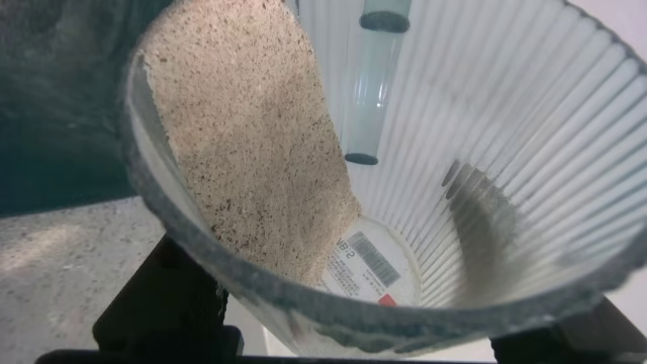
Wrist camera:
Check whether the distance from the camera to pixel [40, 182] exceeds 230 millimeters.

No.

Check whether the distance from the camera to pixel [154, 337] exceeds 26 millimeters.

Yes.

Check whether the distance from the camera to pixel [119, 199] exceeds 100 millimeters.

Yes.

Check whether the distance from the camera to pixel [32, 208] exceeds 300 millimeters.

No.

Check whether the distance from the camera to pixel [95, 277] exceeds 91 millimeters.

Yes.

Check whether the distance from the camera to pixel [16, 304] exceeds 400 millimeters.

No.

